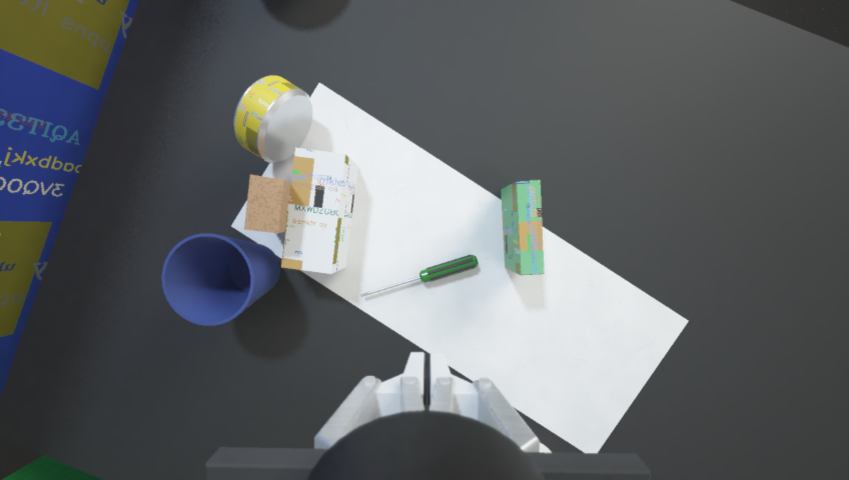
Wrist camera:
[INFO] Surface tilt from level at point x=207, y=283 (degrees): 80
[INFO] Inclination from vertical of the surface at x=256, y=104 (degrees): 87
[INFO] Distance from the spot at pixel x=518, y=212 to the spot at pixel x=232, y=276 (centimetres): 34.4
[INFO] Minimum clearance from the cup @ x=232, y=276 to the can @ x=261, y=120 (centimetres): 8.8
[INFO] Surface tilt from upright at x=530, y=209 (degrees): 90
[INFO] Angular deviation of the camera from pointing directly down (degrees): 2
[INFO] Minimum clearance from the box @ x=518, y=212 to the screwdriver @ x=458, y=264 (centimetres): 3.3
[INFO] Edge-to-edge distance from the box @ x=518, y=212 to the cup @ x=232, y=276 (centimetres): 26.2
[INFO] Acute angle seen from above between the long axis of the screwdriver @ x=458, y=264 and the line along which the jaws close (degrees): 18
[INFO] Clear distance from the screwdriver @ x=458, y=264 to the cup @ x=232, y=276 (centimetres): 10.2
